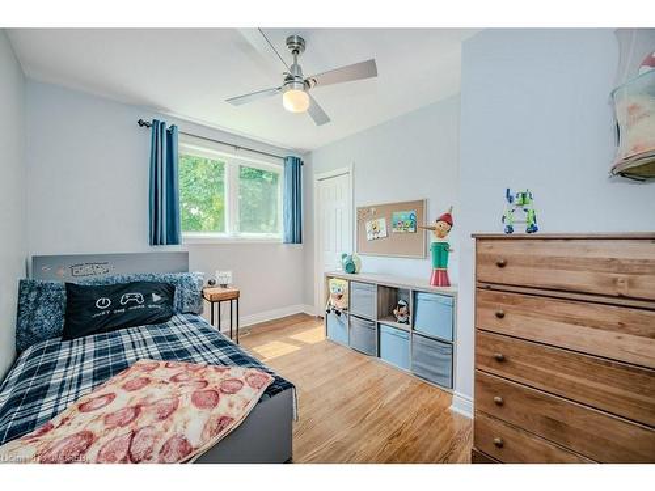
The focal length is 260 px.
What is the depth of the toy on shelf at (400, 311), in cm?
242.8
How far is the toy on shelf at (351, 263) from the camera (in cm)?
298.8
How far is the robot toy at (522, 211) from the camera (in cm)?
146.9
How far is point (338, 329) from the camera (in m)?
2.916
